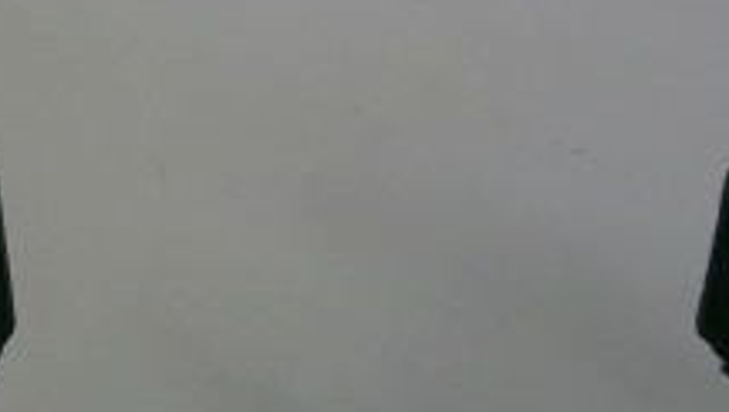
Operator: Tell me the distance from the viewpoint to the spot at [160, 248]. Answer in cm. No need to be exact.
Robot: approx. 18 cm
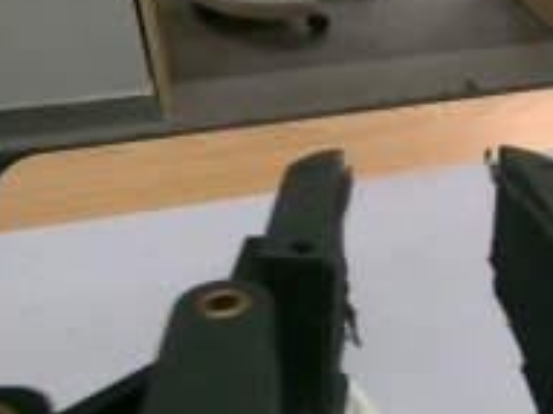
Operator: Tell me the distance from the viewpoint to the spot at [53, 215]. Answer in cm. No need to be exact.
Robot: approx. 40 cm
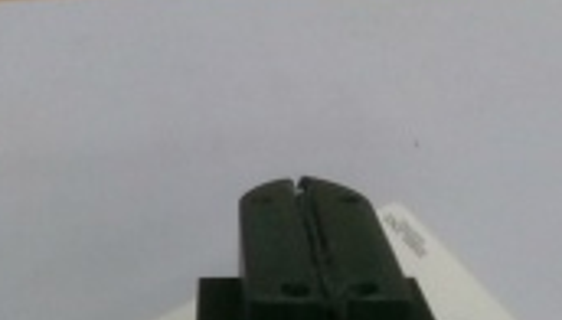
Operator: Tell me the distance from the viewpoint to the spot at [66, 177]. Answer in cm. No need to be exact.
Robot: approx. 22 cm
